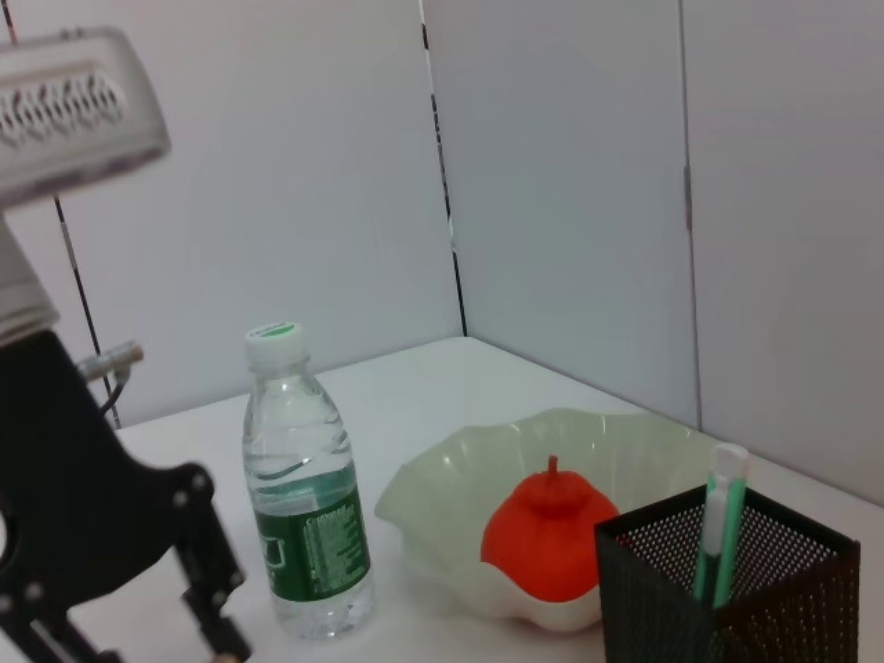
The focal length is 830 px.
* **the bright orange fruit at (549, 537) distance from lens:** 45.1 centimetres
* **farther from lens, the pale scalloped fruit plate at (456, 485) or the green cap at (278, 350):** the pale scalloped fruit plate
